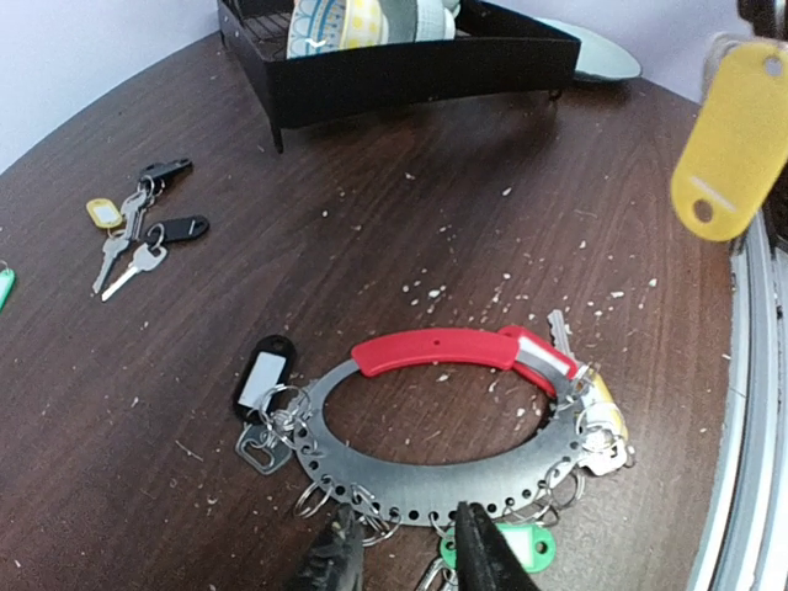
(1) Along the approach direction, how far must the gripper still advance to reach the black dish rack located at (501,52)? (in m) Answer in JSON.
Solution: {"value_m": 0.269}
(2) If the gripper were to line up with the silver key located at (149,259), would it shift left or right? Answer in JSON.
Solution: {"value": "left"}
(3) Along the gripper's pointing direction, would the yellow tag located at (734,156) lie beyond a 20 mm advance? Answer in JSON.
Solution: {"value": false}
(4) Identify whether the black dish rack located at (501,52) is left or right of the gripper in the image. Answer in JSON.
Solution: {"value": "right"}
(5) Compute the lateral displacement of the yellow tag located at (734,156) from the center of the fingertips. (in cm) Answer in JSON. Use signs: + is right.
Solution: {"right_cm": 6.7}
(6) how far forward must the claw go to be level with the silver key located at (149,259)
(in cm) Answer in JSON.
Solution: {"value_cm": 15.8}
